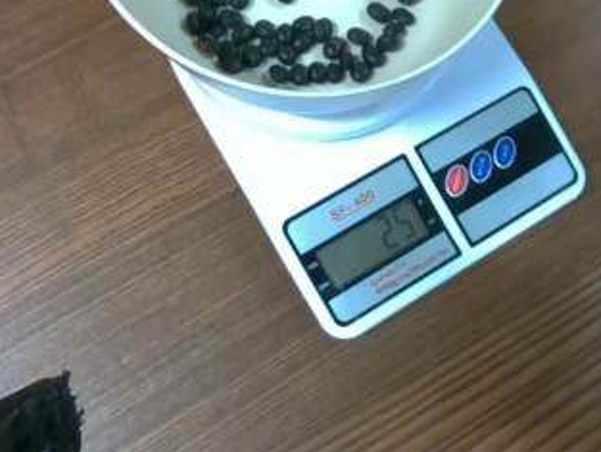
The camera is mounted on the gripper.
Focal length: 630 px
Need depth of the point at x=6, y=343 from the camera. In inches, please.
11.9
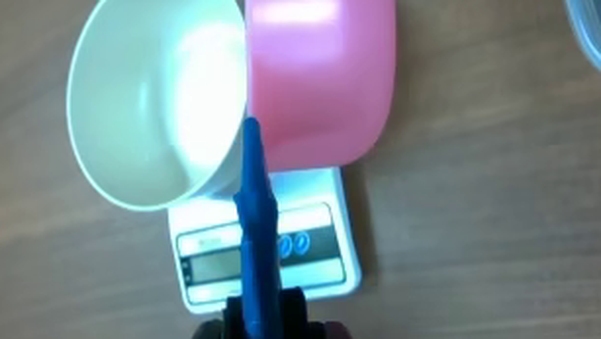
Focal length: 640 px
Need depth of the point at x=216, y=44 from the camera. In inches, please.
18.3
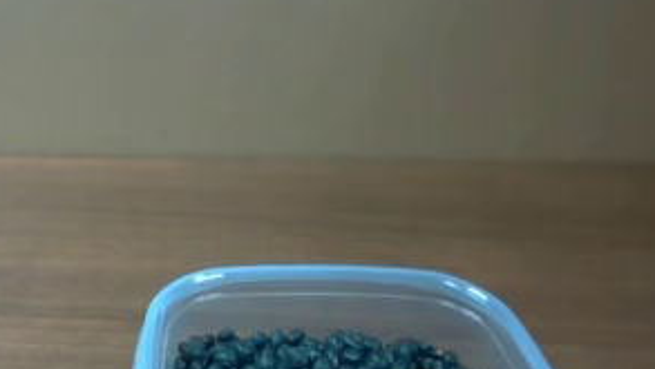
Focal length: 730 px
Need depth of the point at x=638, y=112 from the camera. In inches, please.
26.7
